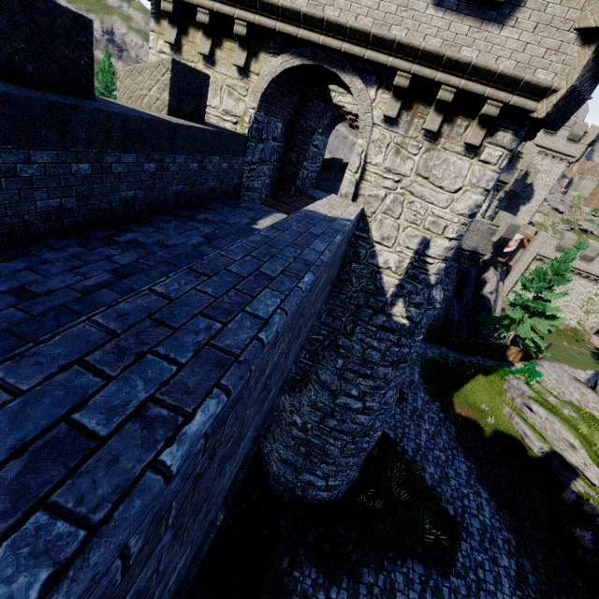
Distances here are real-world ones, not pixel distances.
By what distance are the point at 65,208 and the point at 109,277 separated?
4.40ft

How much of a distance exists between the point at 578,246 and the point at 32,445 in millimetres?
30246

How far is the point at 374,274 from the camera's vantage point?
886 cm

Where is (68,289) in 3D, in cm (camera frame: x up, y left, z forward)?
(11, 258, 335)

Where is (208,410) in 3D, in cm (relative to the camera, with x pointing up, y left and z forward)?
(-52, 42, 139)

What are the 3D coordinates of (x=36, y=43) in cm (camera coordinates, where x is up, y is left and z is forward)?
(311, 320, 364)

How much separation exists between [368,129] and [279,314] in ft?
22.8

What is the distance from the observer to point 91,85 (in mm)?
4434

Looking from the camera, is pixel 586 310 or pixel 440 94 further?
pixel 586 310

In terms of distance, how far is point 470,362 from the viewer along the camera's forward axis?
78.3ft

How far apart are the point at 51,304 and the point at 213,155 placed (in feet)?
17.1

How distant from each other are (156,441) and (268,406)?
3.03 m

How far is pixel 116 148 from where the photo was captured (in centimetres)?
452

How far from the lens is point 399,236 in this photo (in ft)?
27.0

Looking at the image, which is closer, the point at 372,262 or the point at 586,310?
the point at 372,262

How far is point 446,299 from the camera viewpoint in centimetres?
2748

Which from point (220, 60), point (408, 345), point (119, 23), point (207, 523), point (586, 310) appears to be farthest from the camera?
point (119, 23)

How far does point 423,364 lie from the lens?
2292cm

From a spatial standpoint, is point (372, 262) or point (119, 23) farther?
point (119, 23)

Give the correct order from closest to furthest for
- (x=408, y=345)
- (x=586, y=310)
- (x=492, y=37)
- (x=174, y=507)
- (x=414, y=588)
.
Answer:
(x=174, y=507) < (x=492, y=37) < (x=408, y=345) < (x=414, y=588) < (x=586, y=310)

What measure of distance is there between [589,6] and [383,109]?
146 inches

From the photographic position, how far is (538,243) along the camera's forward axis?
38.8m

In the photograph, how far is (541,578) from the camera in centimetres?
1208
